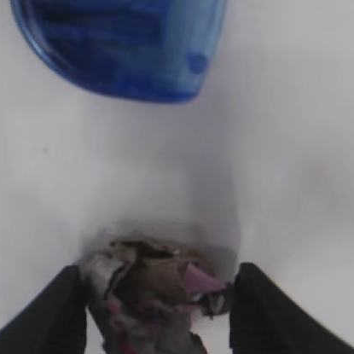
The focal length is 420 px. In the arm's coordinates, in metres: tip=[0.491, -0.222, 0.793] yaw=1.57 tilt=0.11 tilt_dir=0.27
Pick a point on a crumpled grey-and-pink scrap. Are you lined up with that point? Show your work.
Crumpled grey-and-pink scrap: at (157, 329)
Spot straight below the gripper: (156, 275)
Gap right in the picture ≈ 0.000 m
Gap up in the picture ≈ 0.002 m
Picture right, in the arm's axes = (cos(yaw), sin(yaw)) = (cos(1.57), sin(1.57)) = (0.001, 1.000)
Picture up, in the arm's axes = (-sin(yaw), cos(yaw)) = (-1.000, 0.001)
Move = gap right · picture right + gap up · picture up = 0.000 · (0.001, 1.000) + 0.002 · (-1.000, 0.001) = (-0.002, 0.000) m
Target = tip + move = (0.491, -0.222) + (-0.002, 0.000) = (0.489, -0.222) m
Distance to move = √((-0.002)² + 0.000²) = 0.002 m
Lined up (within 0.02 m)? 0.002 < 0.02, so yes
